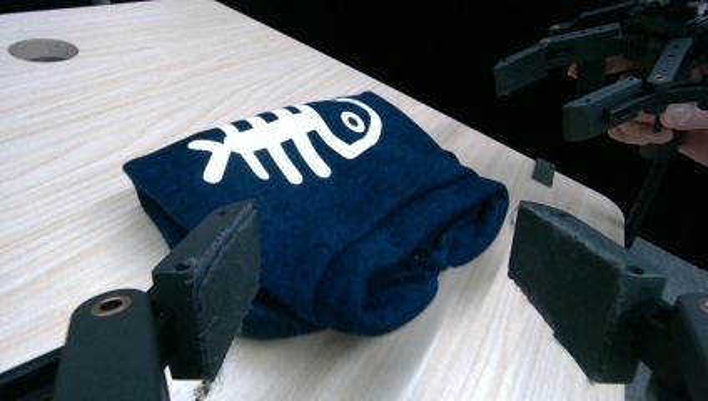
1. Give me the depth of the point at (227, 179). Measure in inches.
Around 7.6 in
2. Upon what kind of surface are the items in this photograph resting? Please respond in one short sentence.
The surface is a light tabletop with a wood-grain pattern.
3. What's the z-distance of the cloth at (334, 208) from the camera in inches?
Around 8.5 in
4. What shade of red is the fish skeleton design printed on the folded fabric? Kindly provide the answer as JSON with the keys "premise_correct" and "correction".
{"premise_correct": false, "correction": "The fish skeleton design is white, not red."}
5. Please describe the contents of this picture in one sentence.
A folded dark blue fabric item printed with a white fish skeleton lies on a light wood-grain table between two black gripper fingers, while a hand and another black gripper-like device appear at the upper right.
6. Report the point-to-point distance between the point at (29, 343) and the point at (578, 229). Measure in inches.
Around 8.5 in
